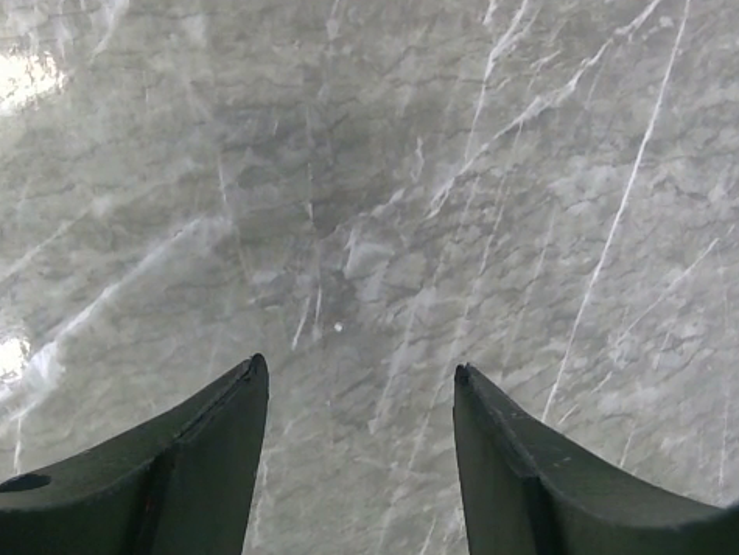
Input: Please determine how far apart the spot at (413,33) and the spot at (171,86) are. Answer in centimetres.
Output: 10.4 centimetres.
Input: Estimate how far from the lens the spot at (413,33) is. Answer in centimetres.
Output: 26.5 centimetres.
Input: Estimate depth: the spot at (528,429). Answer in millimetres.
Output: 99 millimetres.
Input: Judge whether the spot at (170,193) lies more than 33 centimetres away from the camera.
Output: Nope.
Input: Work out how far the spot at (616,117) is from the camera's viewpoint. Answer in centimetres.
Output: 31.6 centimetres.
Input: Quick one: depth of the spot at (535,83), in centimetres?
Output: 29.3 centimetres.
